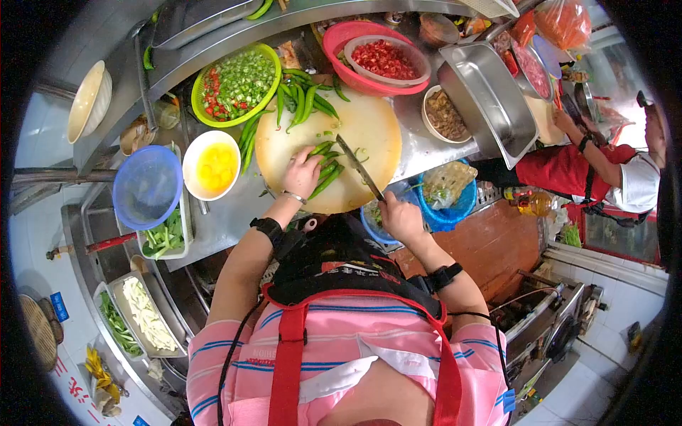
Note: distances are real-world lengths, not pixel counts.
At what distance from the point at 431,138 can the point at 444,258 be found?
0.355m

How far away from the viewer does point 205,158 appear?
47.8 cm

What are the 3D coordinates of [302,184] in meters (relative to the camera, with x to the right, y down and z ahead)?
(-0.082, -0.065, 0.442)

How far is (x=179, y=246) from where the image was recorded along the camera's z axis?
470 millimetres

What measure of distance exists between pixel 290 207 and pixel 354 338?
0.948 ft

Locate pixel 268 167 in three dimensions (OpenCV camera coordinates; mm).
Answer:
(-182, -120, 503)

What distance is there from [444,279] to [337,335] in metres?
0.257

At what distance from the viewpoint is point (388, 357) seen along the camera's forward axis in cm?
17.5

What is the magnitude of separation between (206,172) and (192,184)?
0.049 meters

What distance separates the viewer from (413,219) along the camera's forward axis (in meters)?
0.412

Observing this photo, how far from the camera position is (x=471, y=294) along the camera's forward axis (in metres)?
0.340

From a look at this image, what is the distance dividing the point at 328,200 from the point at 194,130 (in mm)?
452

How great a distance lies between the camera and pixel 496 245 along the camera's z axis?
1.487 m

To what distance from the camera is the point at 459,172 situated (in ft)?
3.356

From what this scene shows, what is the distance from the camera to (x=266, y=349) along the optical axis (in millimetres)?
182

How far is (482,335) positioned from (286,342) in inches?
11.09

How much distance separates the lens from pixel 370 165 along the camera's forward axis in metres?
0.520

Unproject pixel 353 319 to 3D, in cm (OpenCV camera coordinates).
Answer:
(1.2, 11.6, 22.7)
